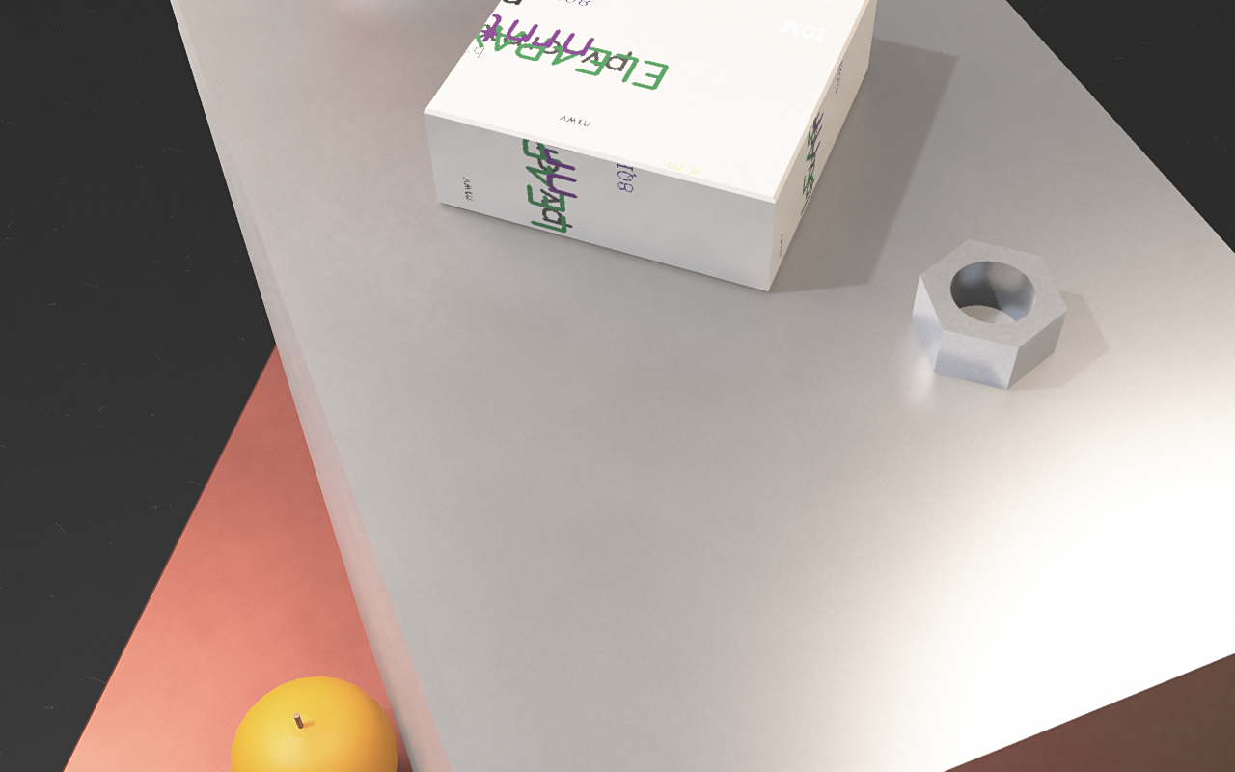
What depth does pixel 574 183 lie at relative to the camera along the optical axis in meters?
0.322

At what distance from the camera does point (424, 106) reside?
1.197 feet

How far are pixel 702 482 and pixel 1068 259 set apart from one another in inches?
3.89

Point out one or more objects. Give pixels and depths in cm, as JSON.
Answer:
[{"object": "nut", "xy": [993, 288], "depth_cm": 31.7}]

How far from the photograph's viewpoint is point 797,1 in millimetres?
342

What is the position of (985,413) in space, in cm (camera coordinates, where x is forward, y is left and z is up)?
(30.4, -7.3, -0.5)

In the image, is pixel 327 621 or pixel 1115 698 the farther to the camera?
pixel 327 621

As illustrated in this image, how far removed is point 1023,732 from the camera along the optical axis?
0.858 feet

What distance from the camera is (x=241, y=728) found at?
67.0 centimetres

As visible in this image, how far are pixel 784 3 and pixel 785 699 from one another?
0.521 feet

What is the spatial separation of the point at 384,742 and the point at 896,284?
0.421 meters

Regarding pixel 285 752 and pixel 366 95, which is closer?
pixel 366 95

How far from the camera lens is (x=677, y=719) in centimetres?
26.5

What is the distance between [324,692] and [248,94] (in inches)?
14.45

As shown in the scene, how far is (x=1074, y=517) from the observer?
0.289 meters

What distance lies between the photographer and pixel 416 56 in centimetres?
37.6

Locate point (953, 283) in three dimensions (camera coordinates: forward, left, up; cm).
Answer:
(31.2, -6.8, 2.1)

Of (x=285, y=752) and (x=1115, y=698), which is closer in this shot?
(x=1115, y=698)
